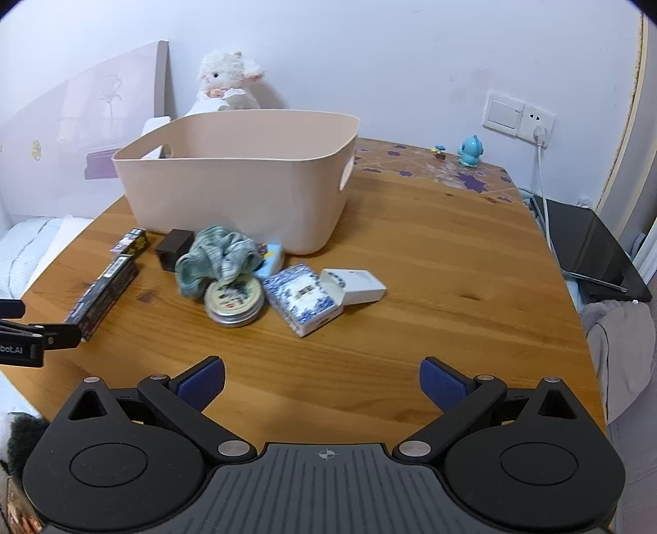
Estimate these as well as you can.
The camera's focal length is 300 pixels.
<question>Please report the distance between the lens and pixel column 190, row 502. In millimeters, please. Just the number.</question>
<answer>40</answer>
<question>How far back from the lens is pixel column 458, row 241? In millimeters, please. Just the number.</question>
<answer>375</answer>
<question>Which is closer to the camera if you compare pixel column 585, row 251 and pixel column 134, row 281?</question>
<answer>pixel column 134, row 281</answer>
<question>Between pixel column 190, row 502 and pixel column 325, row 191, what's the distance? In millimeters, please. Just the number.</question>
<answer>281</answer>
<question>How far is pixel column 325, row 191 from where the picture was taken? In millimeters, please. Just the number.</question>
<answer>287</answer>
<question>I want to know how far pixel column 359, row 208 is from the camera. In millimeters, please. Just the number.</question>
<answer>421</answer>
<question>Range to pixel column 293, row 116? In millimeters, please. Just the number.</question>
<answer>400</answer>
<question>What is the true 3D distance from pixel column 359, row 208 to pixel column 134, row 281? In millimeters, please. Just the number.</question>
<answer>310</answer>
